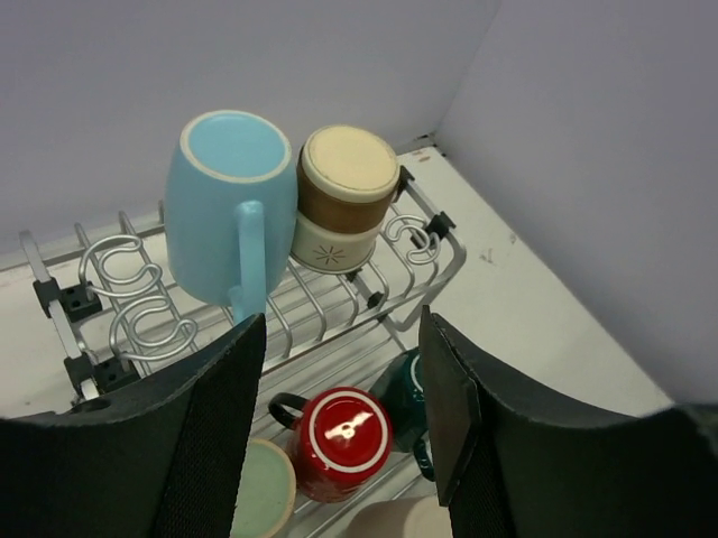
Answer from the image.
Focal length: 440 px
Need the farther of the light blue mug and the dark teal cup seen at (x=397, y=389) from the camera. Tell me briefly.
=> The dark teal cup, I'd say.
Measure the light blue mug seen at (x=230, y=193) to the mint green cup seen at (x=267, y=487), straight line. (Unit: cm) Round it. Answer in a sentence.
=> It's about 22 centimetres.
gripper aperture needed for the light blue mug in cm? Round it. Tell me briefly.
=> Around 7 centimetres across.
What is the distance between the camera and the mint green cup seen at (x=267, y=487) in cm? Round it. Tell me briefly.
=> Estimated at 32 centimetres.
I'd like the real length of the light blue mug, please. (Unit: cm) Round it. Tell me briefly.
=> around 12 centimetres
